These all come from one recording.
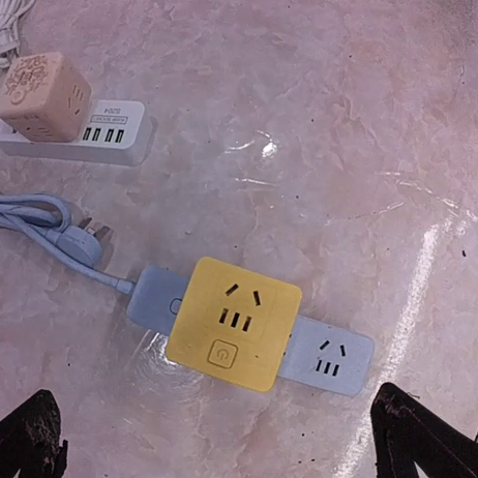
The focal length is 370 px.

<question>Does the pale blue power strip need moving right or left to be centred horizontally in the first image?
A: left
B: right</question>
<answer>A</answer>
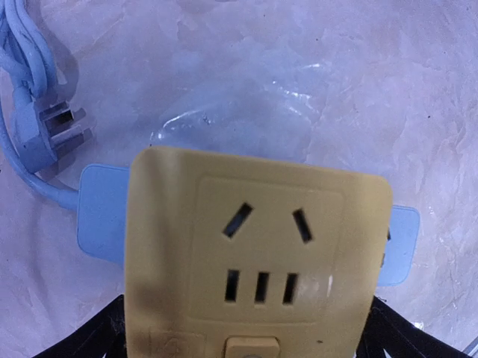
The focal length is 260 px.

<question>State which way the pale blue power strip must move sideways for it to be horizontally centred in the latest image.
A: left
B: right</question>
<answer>B</answer>
